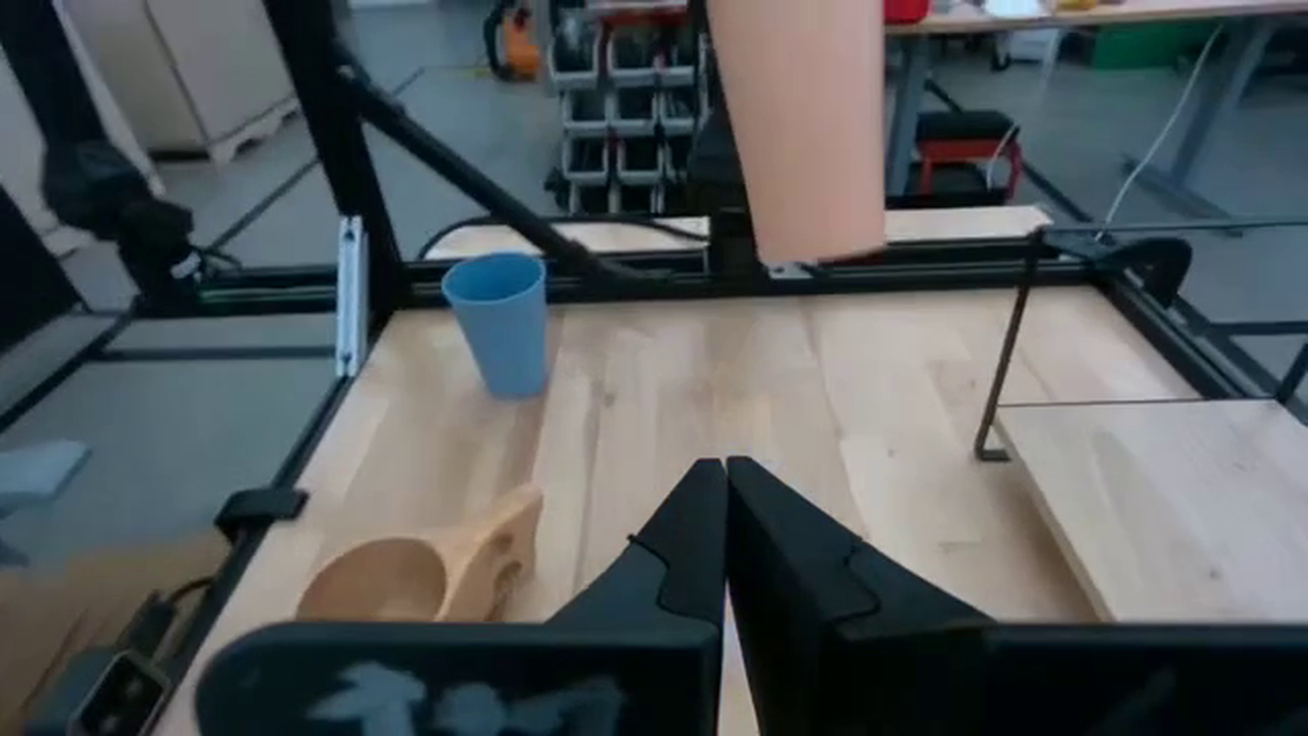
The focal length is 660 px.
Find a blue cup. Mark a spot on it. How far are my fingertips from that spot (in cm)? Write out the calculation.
Where the fingertips would meet: pixel (720, 483), depth ≈ 10.9 cm
Blue cup: pixel (505, 354), depth ≈ 53.3 cm
Forward = object depth − fingertip depth = 53.3 − 10.9 = 42.4 cm
Right of the fingertips ≈ -13.3 cm
Down from the fingertips ≈ -3.2 cm
Distance = √(forward² + right² + down²) = √(42.4² + (-13.3)² + (-3.2)²) = 44.6 cm
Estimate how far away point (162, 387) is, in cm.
201.3
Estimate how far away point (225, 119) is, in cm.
355.7
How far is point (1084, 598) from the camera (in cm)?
39.4
